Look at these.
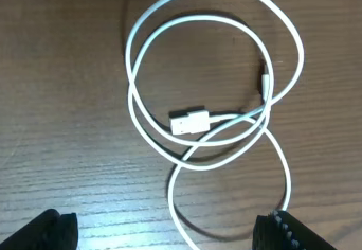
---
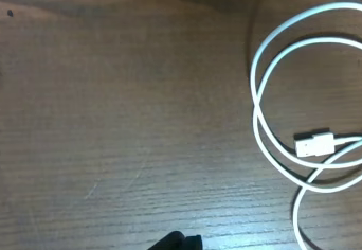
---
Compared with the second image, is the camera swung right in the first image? Yes.
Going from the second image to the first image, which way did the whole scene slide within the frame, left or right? Left.
